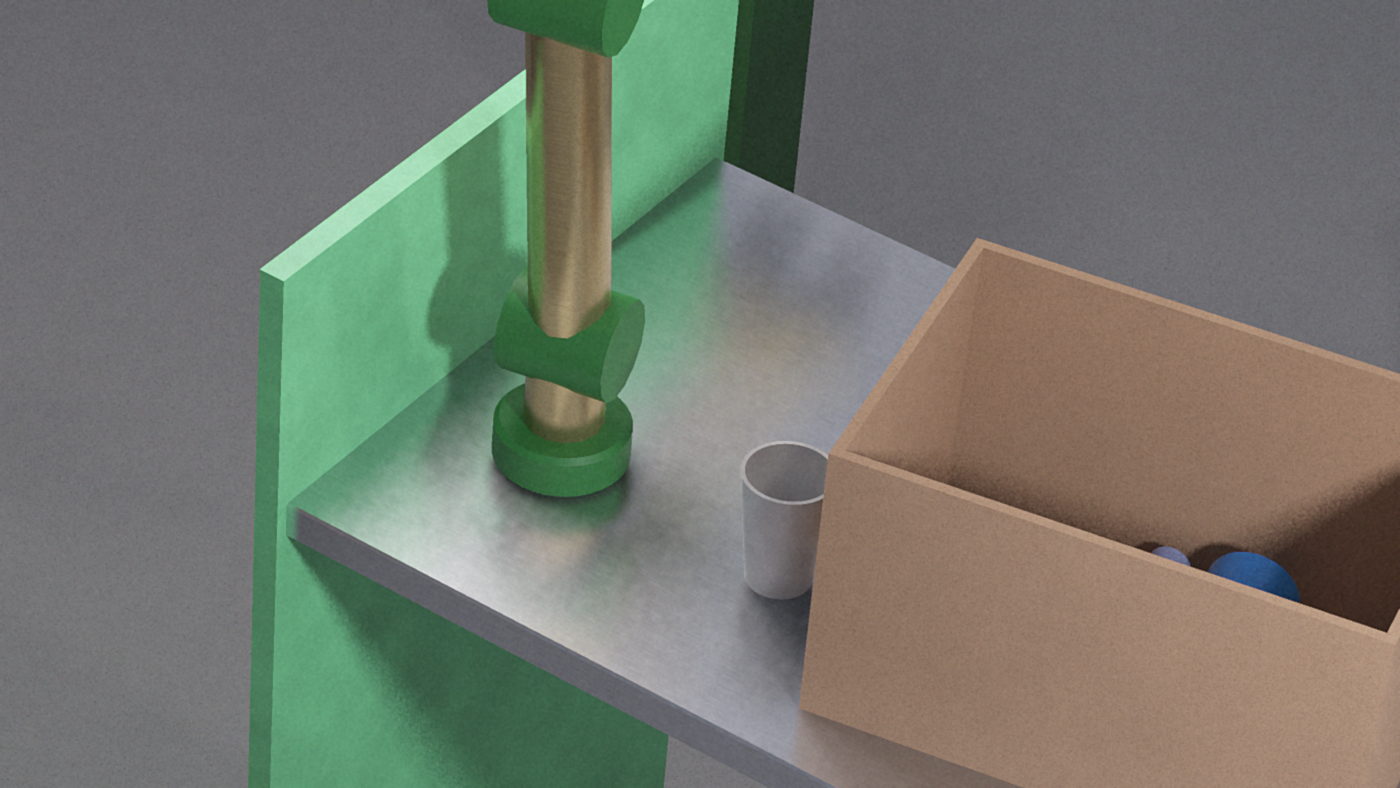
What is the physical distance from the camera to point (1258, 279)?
5.27m

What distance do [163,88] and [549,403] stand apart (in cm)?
203.8

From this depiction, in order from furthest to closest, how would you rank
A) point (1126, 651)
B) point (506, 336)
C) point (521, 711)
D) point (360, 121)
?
point (360, 121)
point (521, 711)
point (506, 336)
point (1126, 651)

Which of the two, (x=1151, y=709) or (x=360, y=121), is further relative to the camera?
(x=360, y=121)

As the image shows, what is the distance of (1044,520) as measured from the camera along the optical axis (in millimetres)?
3143

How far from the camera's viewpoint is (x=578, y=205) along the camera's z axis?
10.850 ft

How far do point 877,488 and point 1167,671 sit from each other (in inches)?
8.55

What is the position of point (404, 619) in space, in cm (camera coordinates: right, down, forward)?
(-21.7, 16.6, 366.8)

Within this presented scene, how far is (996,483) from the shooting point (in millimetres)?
3473

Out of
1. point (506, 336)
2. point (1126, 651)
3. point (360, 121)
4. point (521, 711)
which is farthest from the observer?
point (360, 121)

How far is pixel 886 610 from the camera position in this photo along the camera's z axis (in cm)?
323.4

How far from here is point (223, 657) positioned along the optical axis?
4691 millimetres

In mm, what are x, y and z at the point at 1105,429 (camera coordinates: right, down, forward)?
(277, 24, 3406)

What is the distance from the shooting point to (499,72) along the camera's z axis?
546.1 cm

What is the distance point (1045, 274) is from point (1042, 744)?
32.6cm

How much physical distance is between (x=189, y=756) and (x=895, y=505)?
1546mm

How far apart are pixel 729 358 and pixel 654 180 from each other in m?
0.19

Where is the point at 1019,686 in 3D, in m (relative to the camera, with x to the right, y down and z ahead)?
(0.206, 0.189, 3.224)

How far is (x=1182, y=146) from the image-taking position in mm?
5448

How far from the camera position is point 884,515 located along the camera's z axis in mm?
3189

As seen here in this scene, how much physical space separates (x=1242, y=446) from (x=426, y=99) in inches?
85.84

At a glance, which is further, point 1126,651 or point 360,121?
point 360,121

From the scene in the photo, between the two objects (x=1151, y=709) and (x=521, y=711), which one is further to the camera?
(x=521, y=711)
